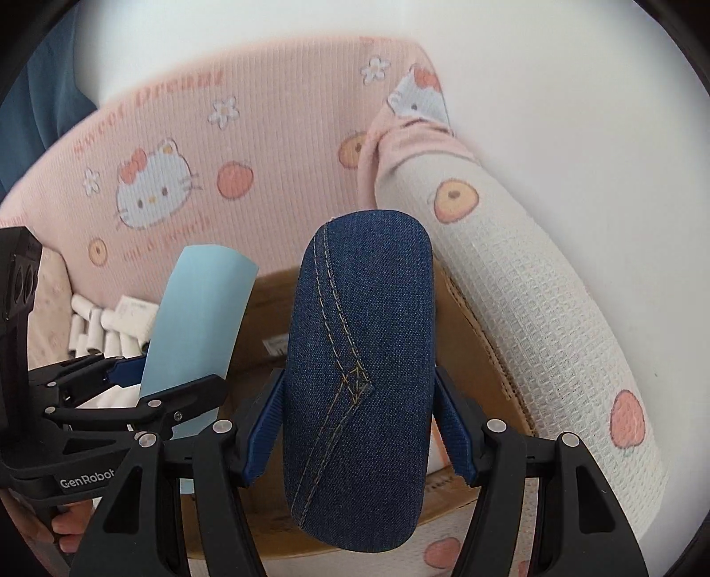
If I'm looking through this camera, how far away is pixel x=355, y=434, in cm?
9.1
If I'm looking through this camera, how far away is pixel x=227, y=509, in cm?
4.3
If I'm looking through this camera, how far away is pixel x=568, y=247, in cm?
21.6
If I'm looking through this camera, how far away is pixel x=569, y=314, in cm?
16.0
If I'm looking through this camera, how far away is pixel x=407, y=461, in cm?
9.0
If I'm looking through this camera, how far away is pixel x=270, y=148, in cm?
36.2
